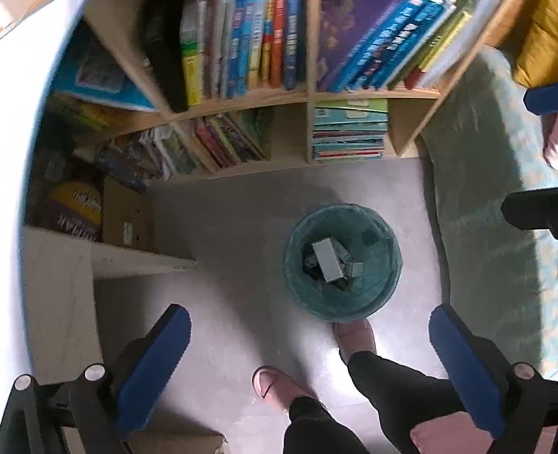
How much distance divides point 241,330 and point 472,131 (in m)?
0.796

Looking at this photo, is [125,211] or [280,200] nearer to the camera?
[125,211]

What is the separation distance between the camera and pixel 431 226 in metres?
0.827

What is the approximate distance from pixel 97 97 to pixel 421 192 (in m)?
0.888

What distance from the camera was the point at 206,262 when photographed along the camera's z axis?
861 millimetres

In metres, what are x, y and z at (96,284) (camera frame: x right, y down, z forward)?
(-0.619, 0.189, 0.860)

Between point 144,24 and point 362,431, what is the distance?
1.126 meters

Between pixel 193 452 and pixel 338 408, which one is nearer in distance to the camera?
pixel 193 452

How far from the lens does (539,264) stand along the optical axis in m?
0.389

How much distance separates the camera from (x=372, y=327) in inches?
31.33

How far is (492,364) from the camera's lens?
6.0 cm

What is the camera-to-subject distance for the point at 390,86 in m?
0.514

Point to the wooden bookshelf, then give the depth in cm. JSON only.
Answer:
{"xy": [309, 91], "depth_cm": 51.3}

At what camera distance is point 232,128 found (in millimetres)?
694

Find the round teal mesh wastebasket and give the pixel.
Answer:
[343,310]

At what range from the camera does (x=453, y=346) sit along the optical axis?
0.078 metres

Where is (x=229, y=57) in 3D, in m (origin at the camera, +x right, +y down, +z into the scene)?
(-0.085, -0.270, 0.421)

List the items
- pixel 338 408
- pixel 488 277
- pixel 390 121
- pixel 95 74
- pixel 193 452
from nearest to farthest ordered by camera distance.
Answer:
1. pixel 95 74
2. pixel 488 277
3. pixel 193 452
4. pixel 338 408
5. pixel 390 121
